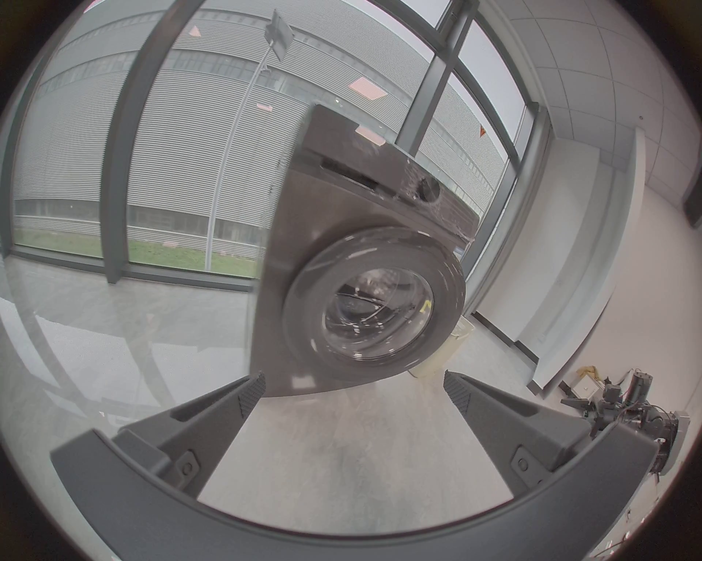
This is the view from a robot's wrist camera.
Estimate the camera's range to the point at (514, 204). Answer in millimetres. Approximately 1602 millimetres.
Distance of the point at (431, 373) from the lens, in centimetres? Maybe 103.6 centimetres.
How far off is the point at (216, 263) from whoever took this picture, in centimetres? About 97.4 centimetres.
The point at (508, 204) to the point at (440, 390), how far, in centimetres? Looks like 208.6 centimetres.
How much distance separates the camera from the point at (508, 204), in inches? The depth is 65.3 inches.
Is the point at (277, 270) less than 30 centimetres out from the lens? No
